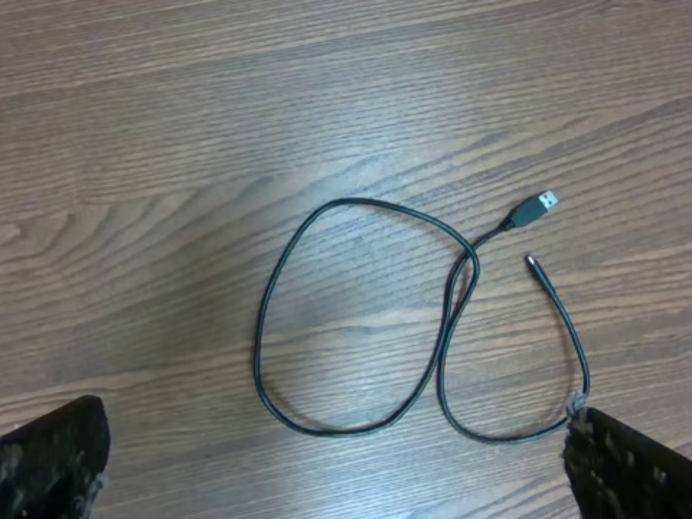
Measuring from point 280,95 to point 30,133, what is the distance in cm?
18.3

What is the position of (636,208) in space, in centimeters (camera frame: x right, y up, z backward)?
(23.9, 4.2, -38.3)

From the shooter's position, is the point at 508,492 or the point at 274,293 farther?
the point at 508,492

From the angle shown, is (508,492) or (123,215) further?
(508,492)

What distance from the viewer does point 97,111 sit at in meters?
0.341

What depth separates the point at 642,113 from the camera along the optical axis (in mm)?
381

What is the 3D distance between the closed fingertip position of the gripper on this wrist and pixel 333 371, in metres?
0.275

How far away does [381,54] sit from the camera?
359 millimetres

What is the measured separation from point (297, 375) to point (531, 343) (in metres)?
0.189

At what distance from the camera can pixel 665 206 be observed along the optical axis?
0.386 metres

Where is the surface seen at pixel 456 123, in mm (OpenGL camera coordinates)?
(86, 107, -367)

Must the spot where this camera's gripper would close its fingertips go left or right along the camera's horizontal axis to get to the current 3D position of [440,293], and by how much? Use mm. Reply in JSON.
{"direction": "right", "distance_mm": 76}

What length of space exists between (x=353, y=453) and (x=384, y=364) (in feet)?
0.246

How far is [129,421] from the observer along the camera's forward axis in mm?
351

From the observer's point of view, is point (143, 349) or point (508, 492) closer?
point (143, 349)

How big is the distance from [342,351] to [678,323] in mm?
284

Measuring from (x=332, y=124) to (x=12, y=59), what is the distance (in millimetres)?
235

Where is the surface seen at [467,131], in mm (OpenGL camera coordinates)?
(96, 100, -368)

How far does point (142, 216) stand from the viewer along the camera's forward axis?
34.7 centimetres

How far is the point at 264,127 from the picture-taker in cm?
35.3

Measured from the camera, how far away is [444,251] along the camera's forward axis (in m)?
0.369

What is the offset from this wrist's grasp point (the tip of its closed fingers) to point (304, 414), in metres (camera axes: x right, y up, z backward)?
(-0.031, -0.087, -0.269)

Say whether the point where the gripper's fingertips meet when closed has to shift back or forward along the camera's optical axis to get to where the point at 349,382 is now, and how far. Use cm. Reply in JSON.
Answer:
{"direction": "forward", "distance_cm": 27.1}

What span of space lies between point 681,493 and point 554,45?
38.7 centimetres

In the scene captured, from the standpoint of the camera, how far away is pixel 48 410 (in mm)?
345
